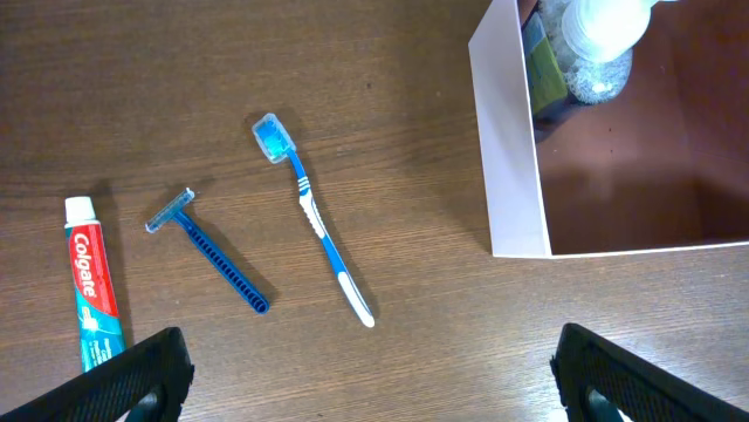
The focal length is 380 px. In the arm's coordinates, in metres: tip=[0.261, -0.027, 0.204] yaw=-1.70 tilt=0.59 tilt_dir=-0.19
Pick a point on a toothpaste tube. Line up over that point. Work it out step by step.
Toothpaste tube: pixel (102, 340)
Going straight down, the gripper lands at: (363, 288)
Gap right in the image ≈ -0.195 m
Gap up in the image ≈ -0.038 m
Image right, in the arm's axes = (cos(yaw), sin(yaw)) = (cos(-1.70), sin(-1.70)) = (-0.129, -0.992)
Image up, in the arm's axes = (-sin(yaw), cos(yaw)) = (0.992, -0.129)
Move = gap right × image right + gap up × image up = -0.195 × (-0.129, -0.992) + (-0.038) × (0.992, -0.129) = (-0.013, 0.198) m
Goal = tip + move = (0.261, -0.027) + (-0.013, 0.198) = (0.248, 0.171) m
Distance to move = √((-0.013)² + 0.198²) = 0.198 m
Lined up before the move (within 0.02 m)? 0.198 ≥ 0.02, so no
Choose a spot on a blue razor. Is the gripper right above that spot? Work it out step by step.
Blue razor: pixel (172, 212)
Going straight down, the gripper lands at: (363, 288)
Gap right in the image ≈ -0.151 m
Gap up in the image ≈ 0.059 m
Image right, in the arm's axes = (cos(yaw), sin(yaw)) = (cos(-1.70), sin(-1.70)) = (-0.129, -0.992)
Image up, in the arm's axes = (-sin(yaw), cos(yaw)) = (0.992, -0.129)
Move = gap right × image right + gap up × image up = -0.151 × (-0.129, -0.992) + 0.059 × (0.992, -0.129) = (0.078, 0.142) m
Goal = tip + move = (0.261, -0.027) + (0.078, 0.142) = (0.339, 0.115) m
Distance to move = √(0.078² + 0.142²) = 0.162 m
Lined up (within 0.02 m)? 0.162 ≥ 0.02, so no
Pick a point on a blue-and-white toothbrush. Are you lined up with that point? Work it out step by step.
Blue-and-white toothbrush: pixel (272, 135)
Going straight down, the gripper lands at: (363, 288)
Gap right in the image ≈ -0.074 m
Gap up in the image ≈ 0.122 m
Image right, in the arm's axes = (cos(yaw), sin(yaw)) = (cos(-1.70), sin(-1.70)) = (-0.129, -0.992)
Image up, in the arm's axes = (-sin(yaw), cos(yaw)) = (0.992, -0.129)
Move = gap right × image right + gap up × image up = -0.074 × (-0.129, -0.992) + 0.122 × (0.992, -0.129) = (0.131, 0.058) m
Goal = tip + move = (0.261, -0.027) + (0.131, 0.058) = (0.392, 0.031) m
Distance to move = √(0.131² + 0.058²) = 0.143 m
Lined up (within 0.02 m)? 0.143 ≥ 0.02, so no
